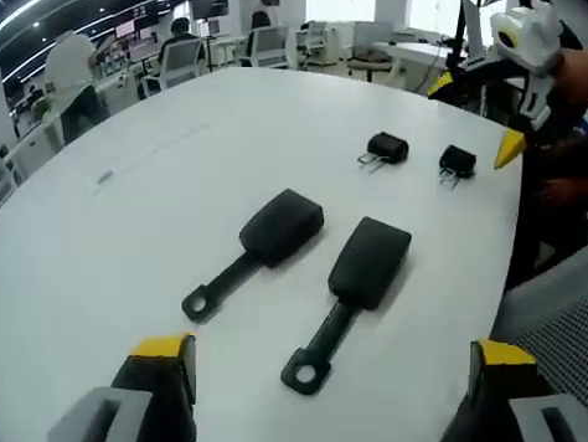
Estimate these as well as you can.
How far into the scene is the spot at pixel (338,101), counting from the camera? Roughly 21.2 inches.
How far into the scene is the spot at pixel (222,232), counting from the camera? Roughly 10.5 inches.
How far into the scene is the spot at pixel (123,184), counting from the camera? Roughly 13.5 inches.
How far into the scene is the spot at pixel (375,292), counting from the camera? Roughly 7.2 inches.
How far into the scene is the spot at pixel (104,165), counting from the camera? Roughly 15.6 inches.
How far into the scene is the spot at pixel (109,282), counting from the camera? Roughly 8.5 inches.
